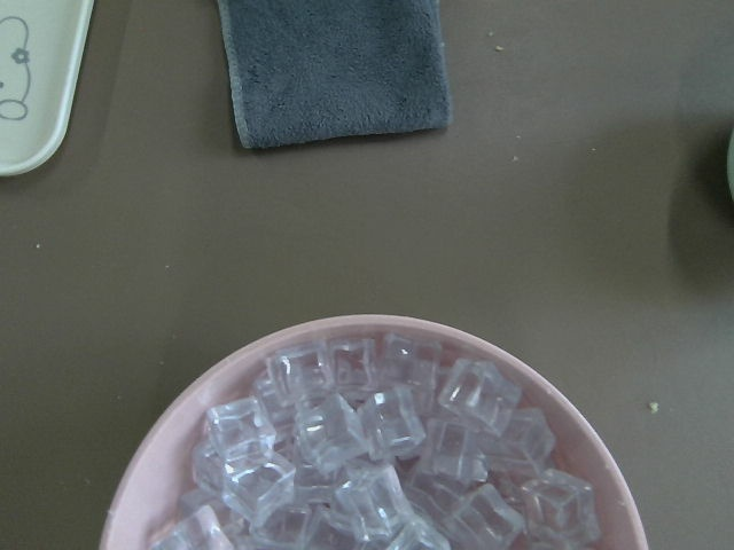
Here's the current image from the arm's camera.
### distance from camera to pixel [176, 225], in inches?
About 12.0 inches from the camera.

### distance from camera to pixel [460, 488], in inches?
About 9.2 inches from the camera.

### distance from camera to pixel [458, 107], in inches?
About 12.3 inches from the camera.

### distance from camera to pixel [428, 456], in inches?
About 9.0 inches from the camera.

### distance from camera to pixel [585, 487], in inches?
About 8.2 inches from the camera.

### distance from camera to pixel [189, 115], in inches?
About 12.3 inches from the camera.

